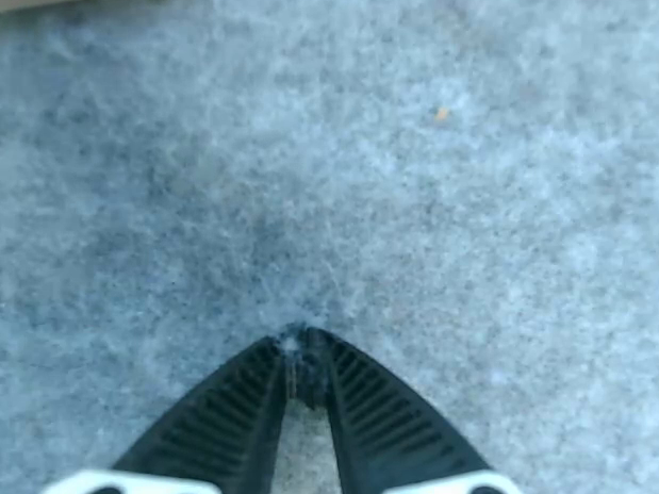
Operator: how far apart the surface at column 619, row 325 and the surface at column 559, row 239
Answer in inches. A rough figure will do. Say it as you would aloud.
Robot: One inch.
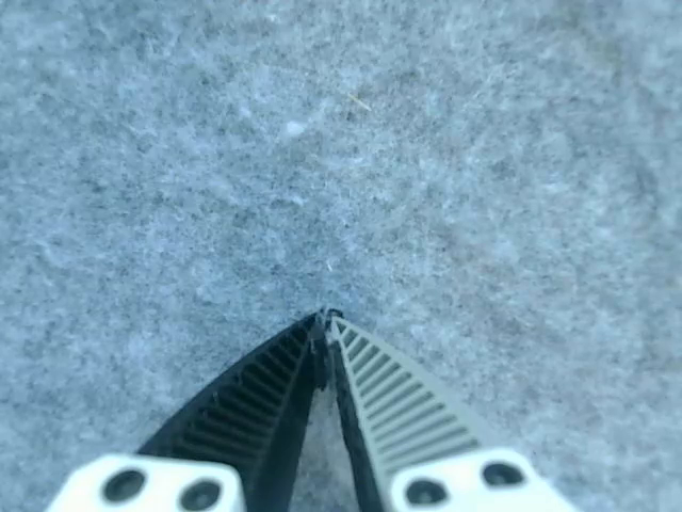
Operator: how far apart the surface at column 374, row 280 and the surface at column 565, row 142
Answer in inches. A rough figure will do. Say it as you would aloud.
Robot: Three inches.
